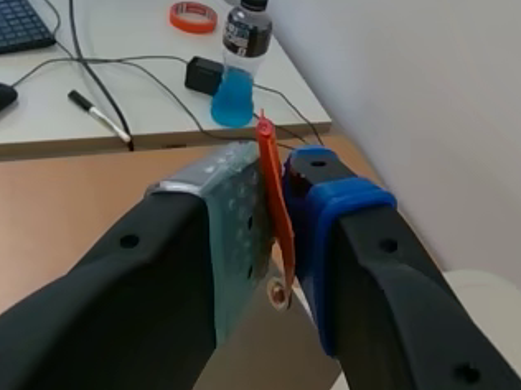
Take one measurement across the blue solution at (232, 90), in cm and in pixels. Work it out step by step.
True size ≈ 9.3 cm
Opposite edges: (232, 68), (232, 125)
Apparent size = 125 − 68 = 57 px
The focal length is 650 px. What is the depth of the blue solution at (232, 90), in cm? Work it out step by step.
Distance from the camera = focal length × true size ÷ apparent size = 650 × 9.3 ÷ 57 = 106.1 cm
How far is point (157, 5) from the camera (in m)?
1.273
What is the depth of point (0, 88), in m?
0.930
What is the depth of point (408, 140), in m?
0.978
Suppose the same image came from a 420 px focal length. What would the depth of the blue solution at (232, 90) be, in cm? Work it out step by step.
Distance from the camera = focal length × true size ÷ apparent size = 420 × 9.3 ÷ 57 = 68.5 cm
